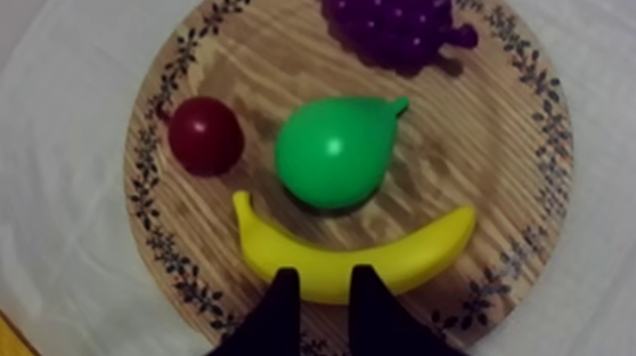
How much farther from the camera is the surface at (39,43) than the pear at (336,151)?
By about 15.6 cm.
Would you say the surface at (172,7) sits under 21 cm away from the camera?
no
Please report the distance between the lens and the surface at (46,227).
That's 35.2 cm.
I'd like the distance from the camera to the surface at (371,65).
I'd estimate 31.4 cm.
From the camera, how far is the surface at (611,285)?
Approximately 24.8 cm.
what is distance of the surface at (186,326) to the camera
Somewhere near 30.7 cm.
depth from camera for the surface at (62,264)
Roughly 34.1 cm.
